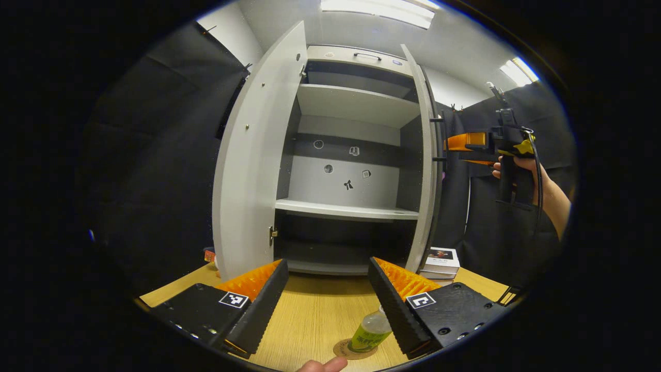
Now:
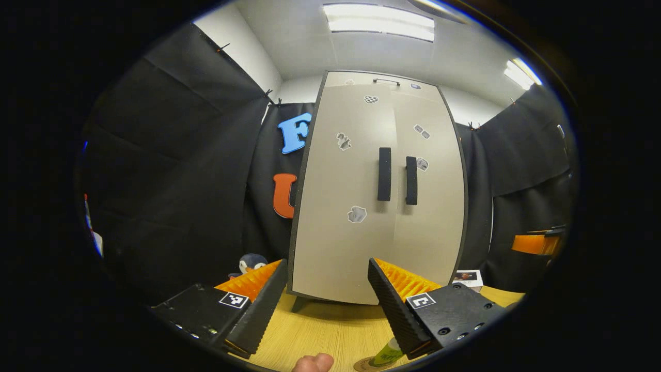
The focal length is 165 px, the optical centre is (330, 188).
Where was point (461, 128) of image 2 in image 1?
[443, 108]
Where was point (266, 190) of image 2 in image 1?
hidden
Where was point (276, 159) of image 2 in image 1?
hidden
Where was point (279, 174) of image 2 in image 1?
hidden
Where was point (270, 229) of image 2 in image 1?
hidden
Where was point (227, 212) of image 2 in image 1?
[201, 186]
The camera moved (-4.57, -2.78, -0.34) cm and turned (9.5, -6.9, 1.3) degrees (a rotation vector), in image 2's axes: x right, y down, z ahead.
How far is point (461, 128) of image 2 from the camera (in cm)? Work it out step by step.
In image 1: (443, 108)
Lens distortion: too large to triangulate
Estimated depth ≈ 91.5 cm
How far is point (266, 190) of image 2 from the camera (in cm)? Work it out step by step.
In image 1: hidden, so can't triangulate
Estimated depth ≈ 96.6 cm
